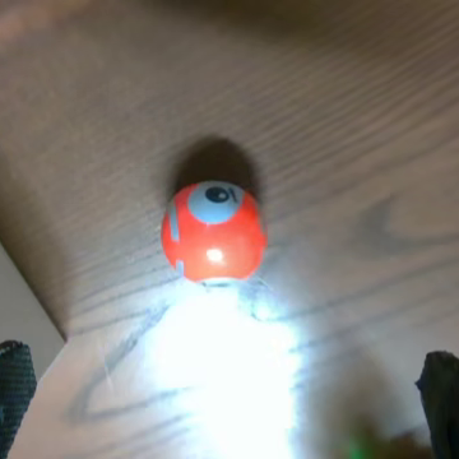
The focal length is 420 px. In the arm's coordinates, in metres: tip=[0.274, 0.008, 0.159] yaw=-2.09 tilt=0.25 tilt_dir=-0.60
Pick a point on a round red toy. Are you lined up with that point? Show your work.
Round red toy: pixel (214, 237)
Where the gripper would land: (220, 255)
Error right in the picture ≈ -0.002 m
Error up in the picture ≈ 0.010 m
Picture right, in the arm's axes = (cos(yaw), sin(yaw)) = (cos(-2.09), sin(-2.09)) = (-0.496, -0.868)
Picture up, in the arm's axes = (-sin(yaw), cos(yaw)) = (0.868, -0.496)
Move = error right × picture right + error up × picture up = -0.002 × (-0.496, -0.868) + 0.010 × (0.868, -0.496) = (0.010, -0.003) m
Target = tip + move = (0.274, 0.008) + (0.010, -0.003) = (0.284, 0.005) m
Distance to move = √(0.010² + (-0.003)²) = 0.010 m
Lined up (within 0.02 m)? 0.010 < 0.02, so yes
